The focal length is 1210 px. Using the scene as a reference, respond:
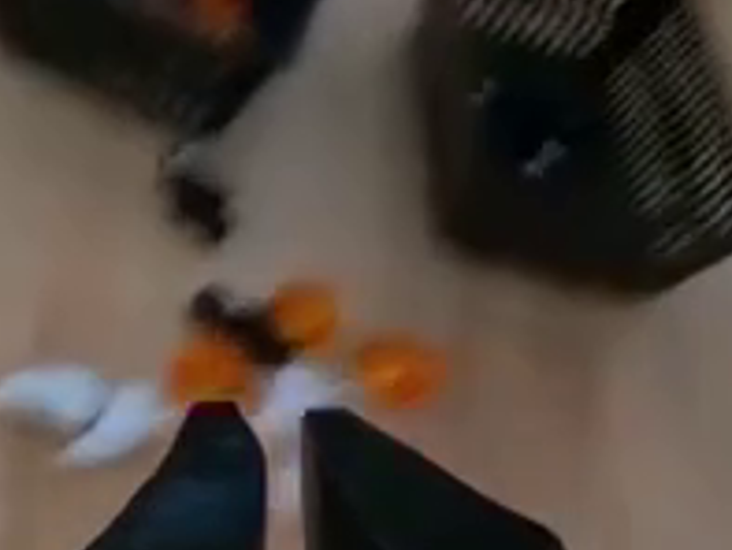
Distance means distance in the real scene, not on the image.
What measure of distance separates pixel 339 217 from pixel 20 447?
0.148 meters

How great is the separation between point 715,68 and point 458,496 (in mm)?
410

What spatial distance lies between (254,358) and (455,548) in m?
0.280

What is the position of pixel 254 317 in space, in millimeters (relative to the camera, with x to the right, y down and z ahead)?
(-34, 13, 359)

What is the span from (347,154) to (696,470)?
0.521 feet

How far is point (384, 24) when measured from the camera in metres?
0.498

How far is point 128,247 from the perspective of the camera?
0.370 meters

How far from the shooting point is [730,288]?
1.574 feet

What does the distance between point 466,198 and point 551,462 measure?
0.297 feet

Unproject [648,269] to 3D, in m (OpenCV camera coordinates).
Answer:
(0.095, -0.002, 0.434)

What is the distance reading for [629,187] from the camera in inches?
19.06

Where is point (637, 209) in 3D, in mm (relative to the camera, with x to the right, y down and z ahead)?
(86, -21, 405)

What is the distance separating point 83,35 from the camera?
38.1 cm

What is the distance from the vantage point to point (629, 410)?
16.34 inches

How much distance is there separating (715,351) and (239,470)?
1.264ft

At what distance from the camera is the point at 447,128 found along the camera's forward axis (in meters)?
0.435

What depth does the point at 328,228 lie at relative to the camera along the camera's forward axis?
1.352 ft

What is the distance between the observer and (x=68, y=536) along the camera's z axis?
0.302 meters
